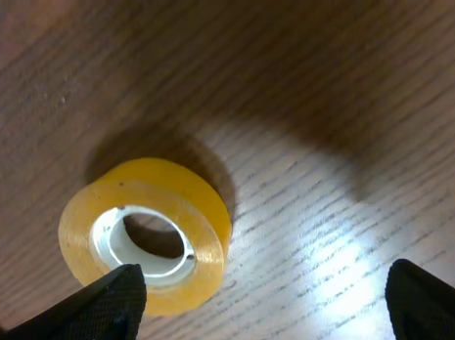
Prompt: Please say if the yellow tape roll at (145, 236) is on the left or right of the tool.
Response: left

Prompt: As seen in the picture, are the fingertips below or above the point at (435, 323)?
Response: above

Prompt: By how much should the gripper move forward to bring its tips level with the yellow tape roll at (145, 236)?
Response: about 3 centimetres

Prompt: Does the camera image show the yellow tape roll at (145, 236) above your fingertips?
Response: yes

